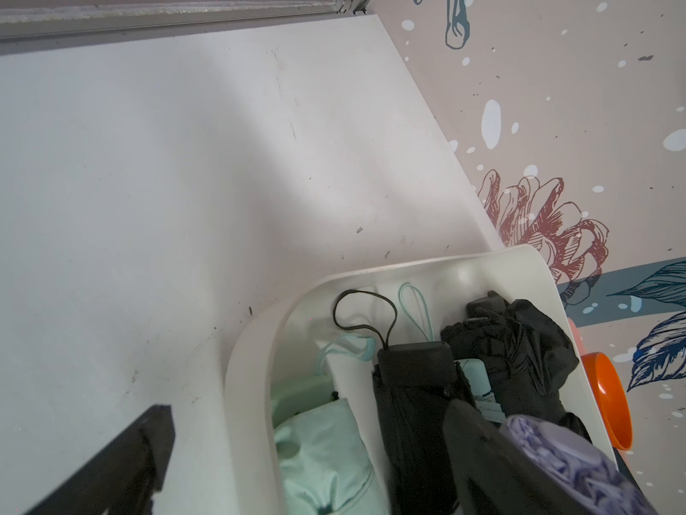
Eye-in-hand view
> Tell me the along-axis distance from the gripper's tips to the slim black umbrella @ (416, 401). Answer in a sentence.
In the gripper's forward direction, the gap from the tips to the slim black umbrella @ (416, 401) measures 7.8 cm.
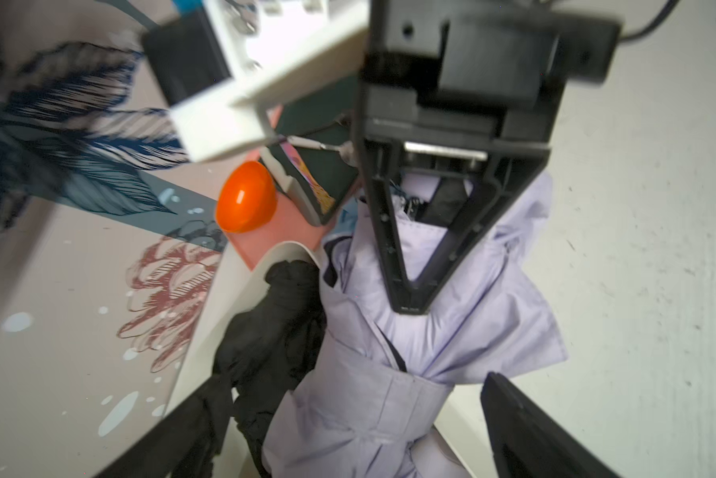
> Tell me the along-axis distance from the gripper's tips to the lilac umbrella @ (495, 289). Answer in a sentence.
In the gripper's forward direction, the gap from the tips to the lilac umbrella @ (495, 289) measures 3.1 cm.
